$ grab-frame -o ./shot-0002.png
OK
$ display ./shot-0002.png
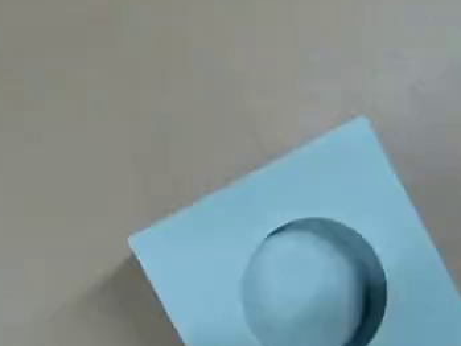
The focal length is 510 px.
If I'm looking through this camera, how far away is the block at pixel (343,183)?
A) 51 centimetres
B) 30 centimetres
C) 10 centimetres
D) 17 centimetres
D

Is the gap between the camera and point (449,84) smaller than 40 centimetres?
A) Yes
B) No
A

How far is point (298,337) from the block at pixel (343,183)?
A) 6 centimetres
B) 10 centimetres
A

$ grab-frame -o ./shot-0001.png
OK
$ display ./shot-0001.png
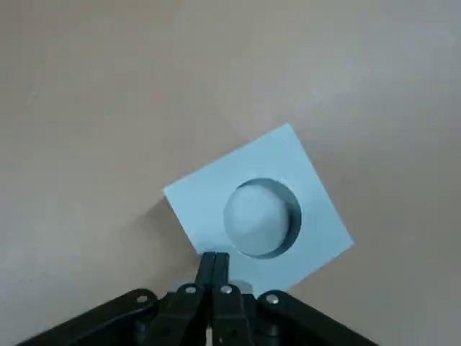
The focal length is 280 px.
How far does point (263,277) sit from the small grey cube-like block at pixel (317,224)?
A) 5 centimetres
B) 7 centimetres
A

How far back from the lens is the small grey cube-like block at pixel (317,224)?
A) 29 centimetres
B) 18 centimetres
B

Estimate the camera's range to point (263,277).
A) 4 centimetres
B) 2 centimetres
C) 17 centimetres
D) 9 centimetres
C

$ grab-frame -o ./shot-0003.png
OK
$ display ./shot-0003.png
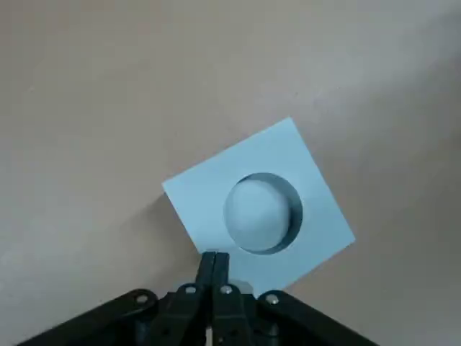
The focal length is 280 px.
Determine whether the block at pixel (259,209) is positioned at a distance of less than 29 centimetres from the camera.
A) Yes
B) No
A

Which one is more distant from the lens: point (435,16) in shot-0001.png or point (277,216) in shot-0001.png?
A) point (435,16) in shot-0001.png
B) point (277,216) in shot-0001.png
A

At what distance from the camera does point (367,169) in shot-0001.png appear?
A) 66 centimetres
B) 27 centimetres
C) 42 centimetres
B

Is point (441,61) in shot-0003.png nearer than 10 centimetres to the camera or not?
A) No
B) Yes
A

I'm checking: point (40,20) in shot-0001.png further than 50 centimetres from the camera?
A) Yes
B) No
B

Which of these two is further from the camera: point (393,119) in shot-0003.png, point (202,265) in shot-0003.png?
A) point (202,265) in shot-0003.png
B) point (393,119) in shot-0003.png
B

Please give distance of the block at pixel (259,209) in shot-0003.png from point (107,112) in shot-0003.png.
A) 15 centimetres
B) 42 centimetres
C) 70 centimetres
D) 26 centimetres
A

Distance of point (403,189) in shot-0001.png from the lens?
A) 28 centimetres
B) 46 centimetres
A

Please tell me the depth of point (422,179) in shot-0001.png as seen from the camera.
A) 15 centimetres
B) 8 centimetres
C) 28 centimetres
C

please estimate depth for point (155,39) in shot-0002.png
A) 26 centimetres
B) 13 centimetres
A

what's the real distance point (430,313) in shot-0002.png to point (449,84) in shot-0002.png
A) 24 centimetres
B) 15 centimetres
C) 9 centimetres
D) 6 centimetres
B

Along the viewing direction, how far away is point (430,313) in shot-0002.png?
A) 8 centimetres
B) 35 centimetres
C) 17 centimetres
C

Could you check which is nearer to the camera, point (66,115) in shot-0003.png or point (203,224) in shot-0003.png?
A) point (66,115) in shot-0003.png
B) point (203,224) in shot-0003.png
B

